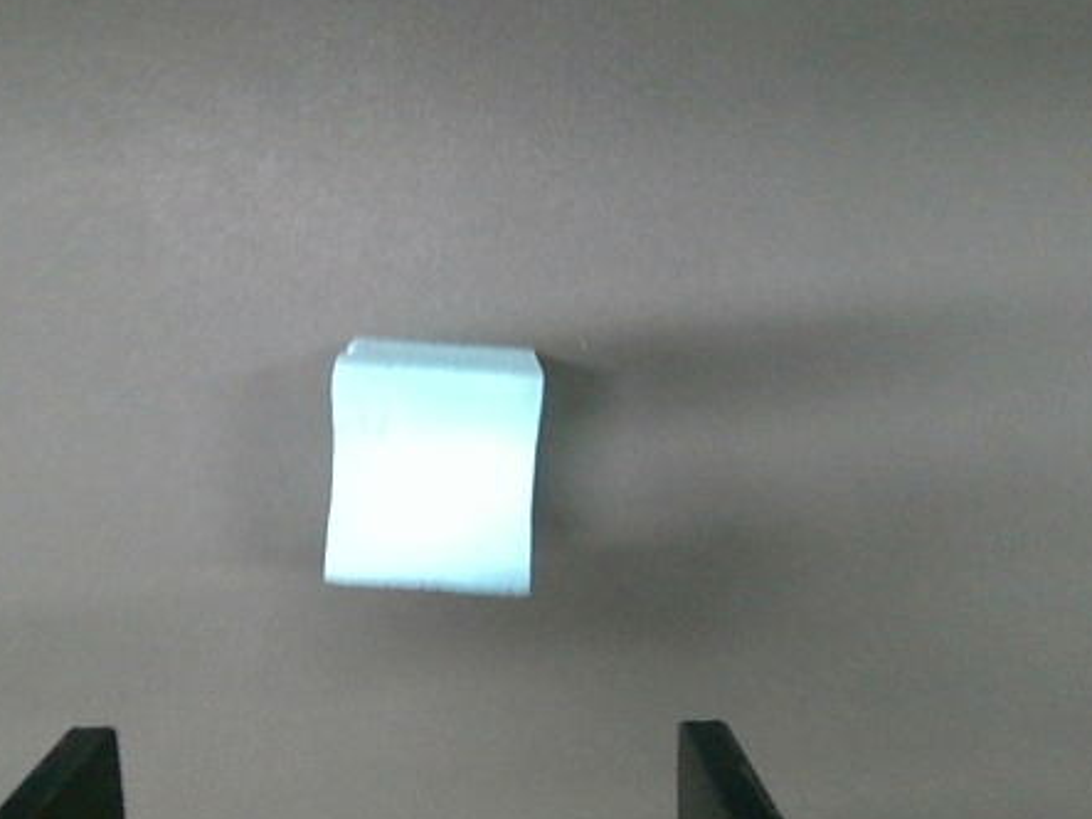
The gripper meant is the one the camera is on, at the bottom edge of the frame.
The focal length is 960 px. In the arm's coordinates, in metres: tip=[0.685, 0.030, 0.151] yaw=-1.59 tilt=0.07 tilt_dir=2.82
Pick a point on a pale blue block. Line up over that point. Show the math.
Pale blue block: at (437, 420)
Spot straight below the gripper: (435, 586)
Gap right in the image ≈ 0.001 m
Gap up in the image ≈ 0.048 m
Image right, in the arm's axes = (cos(yaw), sin(yaw)) = (cos(-1.59), sin(-1.59)) = (-0.019, -1.000)
Image up, in the arm's axes = (-sin(yaw), cos(yaw)) = (1.000, -0.019)
Move = gap right * image right + gap up * image up = 0.001 * (-0.019, -1.000) + 0.048 * (1.000, -0.019) = (0.048, -0.002) m
New position = tip + move = (0.685, 0.030) + (0.048, -0.002) = (0.733, 0.028) m
Distance to move = sqrt(0.048^2 + (-0.002)^2) = 0.048 m
Lined up before moving (within 0.02 m)? 0.048 >= 0.02, so no
